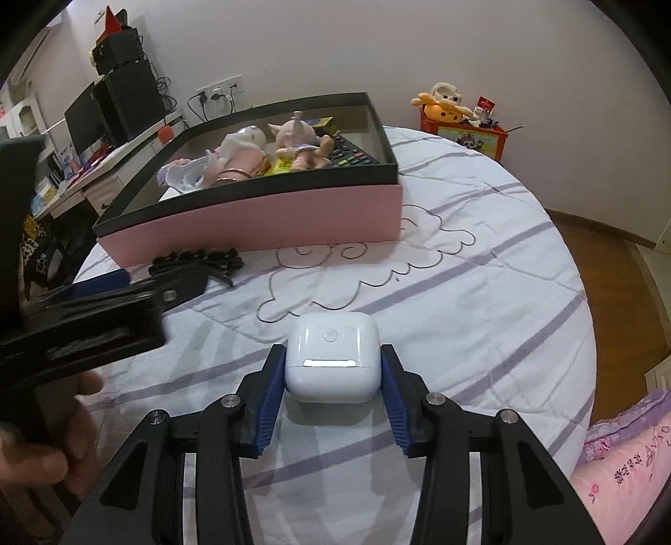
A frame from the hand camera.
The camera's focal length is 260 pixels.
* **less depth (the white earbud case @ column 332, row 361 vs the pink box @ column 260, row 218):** The white earbud case.
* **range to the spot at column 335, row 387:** 0.10 m.
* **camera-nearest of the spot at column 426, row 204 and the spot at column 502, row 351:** The spot at column 502, row 351.
